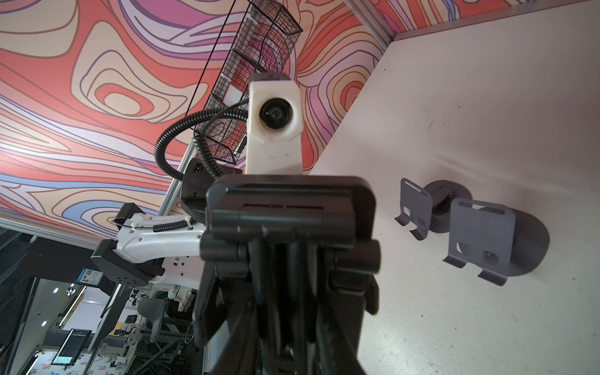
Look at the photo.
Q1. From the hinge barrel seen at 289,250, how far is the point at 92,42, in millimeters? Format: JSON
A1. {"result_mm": 745}

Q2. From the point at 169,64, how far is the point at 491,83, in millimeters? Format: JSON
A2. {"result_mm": 723}

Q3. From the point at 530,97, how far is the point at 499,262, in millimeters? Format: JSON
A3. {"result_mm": 245}

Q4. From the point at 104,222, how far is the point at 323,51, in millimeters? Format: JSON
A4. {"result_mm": 891}

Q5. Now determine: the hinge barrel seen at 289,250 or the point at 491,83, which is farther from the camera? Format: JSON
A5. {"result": "point at 491,83"}

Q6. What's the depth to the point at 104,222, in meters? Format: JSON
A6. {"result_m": 0.701}

